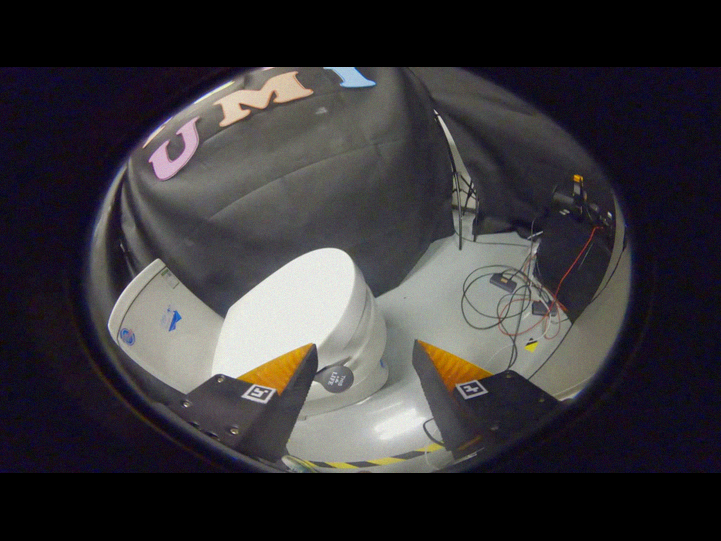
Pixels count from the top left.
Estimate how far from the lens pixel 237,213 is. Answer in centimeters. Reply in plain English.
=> Its depth is about 52.4 centimetres.
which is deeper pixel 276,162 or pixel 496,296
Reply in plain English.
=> The farther one is pixel 496,296.
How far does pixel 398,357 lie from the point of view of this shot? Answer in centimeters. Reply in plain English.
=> I'd say 57.7 centimetres.
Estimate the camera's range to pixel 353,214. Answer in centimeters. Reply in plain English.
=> I'd estimate 63.3 centimetres.
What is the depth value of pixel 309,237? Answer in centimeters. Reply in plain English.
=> Somewhere near 63.8 centimetres.
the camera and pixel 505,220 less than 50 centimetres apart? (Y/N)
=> N.
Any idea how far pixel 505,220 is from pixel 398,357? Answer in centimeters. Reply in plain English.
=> ~86.5 centimetres
